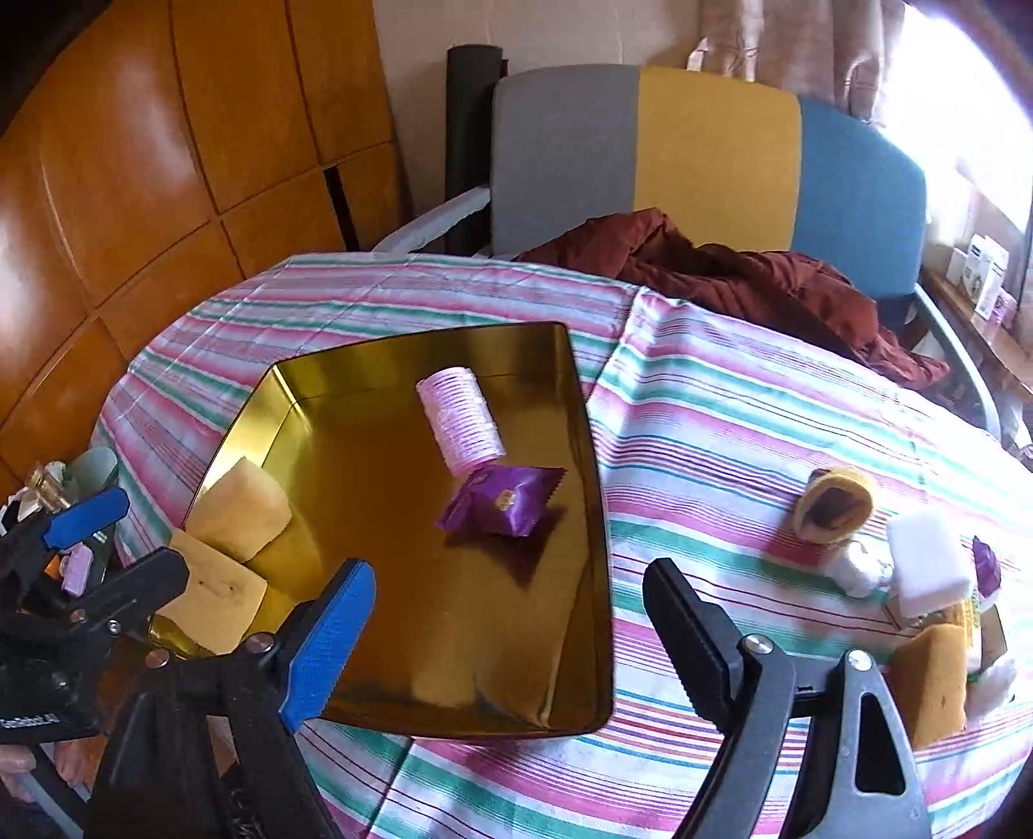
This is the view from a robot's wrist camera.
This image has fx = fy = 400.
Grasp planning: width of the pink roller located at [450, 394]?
~0.037 m
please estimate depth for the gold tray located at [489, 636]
~0.205 m
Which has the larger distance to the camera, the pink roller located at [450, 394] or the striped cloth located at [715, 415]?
the striped cloth
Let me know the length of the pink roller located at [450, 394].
~0.066 m
